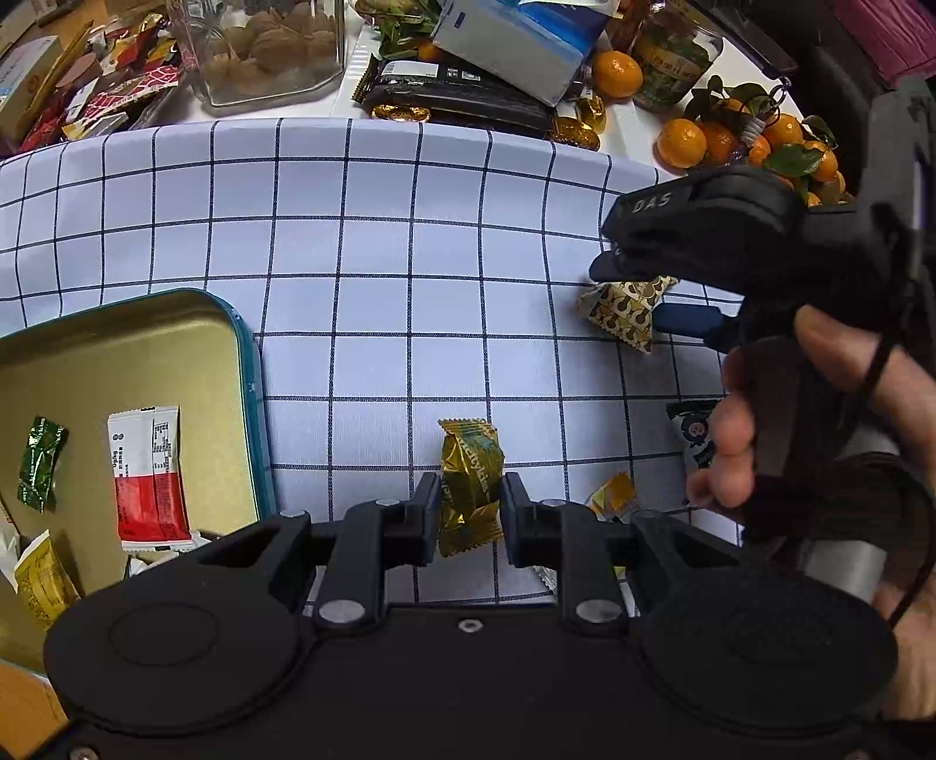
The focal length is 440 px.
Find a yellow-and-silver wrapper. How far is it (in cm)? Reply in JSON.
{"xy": [472, 458], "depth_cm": 15.4}
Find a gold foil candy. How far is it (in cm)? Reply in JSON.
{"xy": [408, 111], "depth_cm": 25.1}
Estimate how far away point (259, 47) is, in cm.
20.7
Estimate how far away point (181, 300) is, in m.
0.19
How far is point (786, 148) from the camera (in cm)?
27.0
